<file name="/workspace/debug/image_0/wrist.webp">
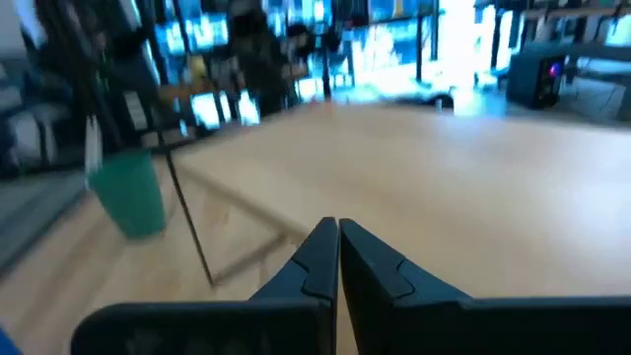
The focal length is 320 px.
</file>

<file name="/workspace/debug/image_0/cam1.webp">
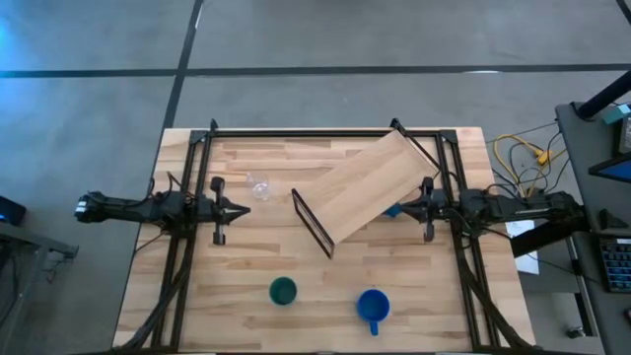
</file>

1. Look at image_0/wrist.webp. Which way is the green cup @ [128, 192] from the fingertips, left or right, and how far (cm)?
left: 23.9 centimeters
